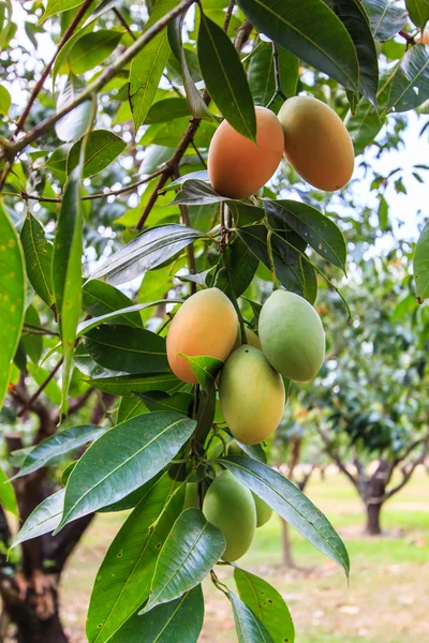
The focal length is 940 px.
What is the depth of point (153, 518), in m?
0.638
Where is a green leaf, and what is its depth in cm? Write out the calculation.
Pixel: (68, 270)
Endpoints: (63, 407), (80, 159)
Apparent size = sqrt((80 - 63)^2 + (407 - 159)^2) = 249 px
Physical size ≈ 12.7 cm
Distance = focal length * physical size / apparent size = 940 * 12.7 / 249 = 47.9 cm
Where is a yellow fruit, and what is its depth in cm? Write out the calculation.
Pixel: (251, 395)
Endpoints: (245, 344), (256, 443)
Apparent size = sqrt((256 - 245)^2 + (443 - 344)^2) = 100 px
Physical size ≈ 6.5 cm
Distance = focal length * physical size / apparent size = 940 * 6.5 / 100 = 61.1 cm
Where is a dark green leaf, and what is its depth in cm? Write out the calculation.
Pixel: (123, 461)
Endpoints: (60, 525), (183, 416)
Apparent size = sqrt((183 - 60)^2 + (525 - 416)^2) = 164 px
Physical size ≈ 10.1 cm
Distance = focal length * physical size / apparent size = 940 * 10.1 / 164 = 57.9 cm
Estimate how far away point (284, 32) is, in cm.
57.2
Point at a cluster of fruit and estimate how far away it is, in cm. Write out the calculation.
Pixel: (246, 385)
Endpoints: (235, 558), (276, 290)
Apparent size = sqrt((276 - 235)^2 + (558 - 290)^2) = 271 px
Physical size ≈ 18.0 cm
Distance = focal length * physical size / apparent size = 940 * 18.0 / 271 = 62.4 cm
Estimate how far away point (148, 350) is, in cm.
70.4
